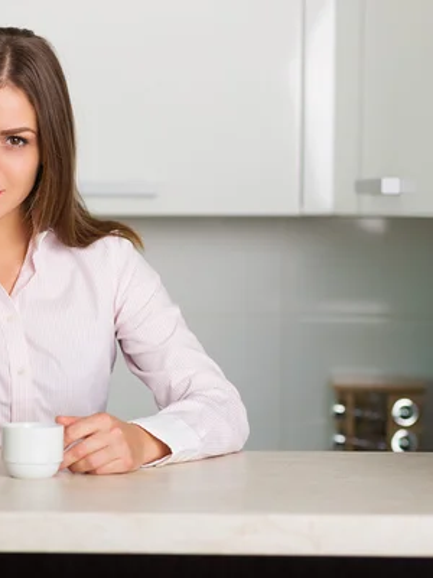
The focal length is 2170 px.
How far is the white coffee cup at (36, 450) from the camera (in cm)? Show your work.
Endpoints: (1, 450), (63, 450)
Real size: about 7.3 cm
Size in the image = 63 - 1 = 62 px
Distance = focal length * real size / size in the image = 2170 * 7.3 / 62 = 255.5 cm
